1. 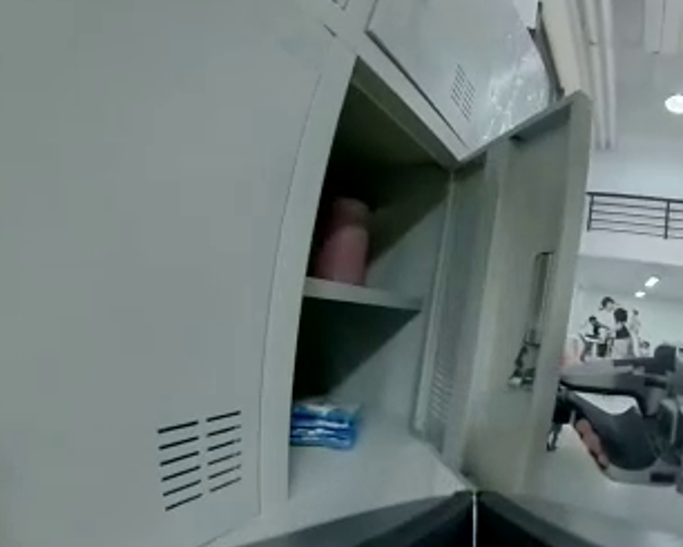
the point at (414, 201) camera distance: 57.3 centimeters.
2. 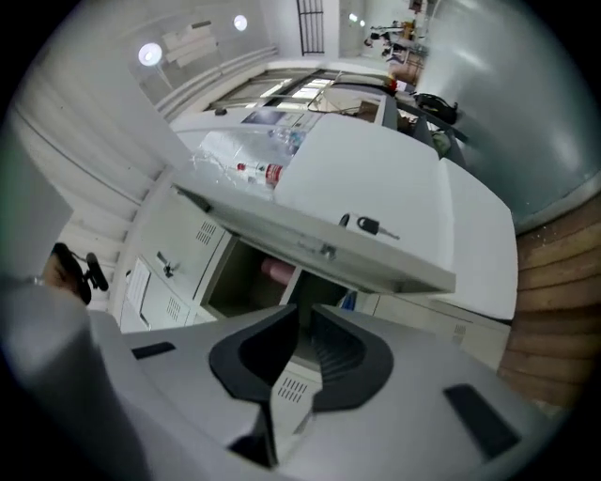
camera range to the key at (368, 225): 31.9 centimeters.
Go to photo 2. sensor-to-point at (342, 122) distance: 43.3 centimeters.
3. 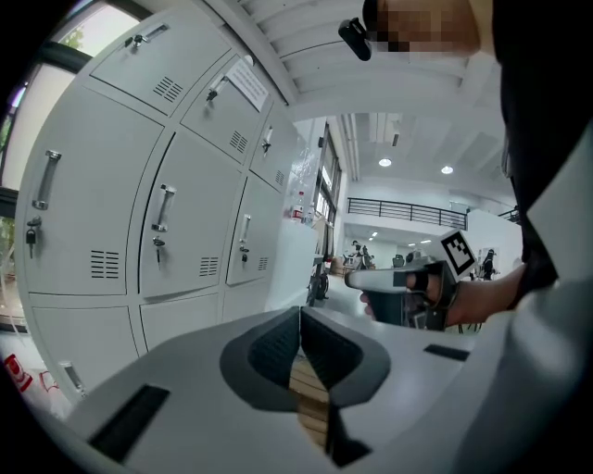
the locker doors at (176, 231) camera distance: 29.6 centimeters.
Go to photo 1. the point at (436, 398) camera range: 45.4 centimeters.
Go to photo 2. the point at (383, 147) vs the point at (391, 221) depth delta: 7.1 centimeters.
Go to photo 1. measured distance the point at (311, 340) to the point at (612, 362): 55.7 centimeters.
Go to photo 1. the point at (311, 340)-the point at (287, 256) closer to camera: The point at (287, 256).
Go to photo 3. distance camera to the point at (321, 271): 221.7 centimeters.
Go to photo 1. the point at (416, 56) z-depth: 36.8 centimeters.
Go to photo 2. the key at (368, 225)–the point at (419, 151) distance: 39.1 centimeters.
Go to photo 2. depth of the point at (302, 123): 119.9 centimeters.
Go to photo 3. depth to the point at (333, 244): 268.3 centimeters.
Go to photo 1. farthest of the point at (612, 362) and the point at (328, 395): The point at (328, 395).
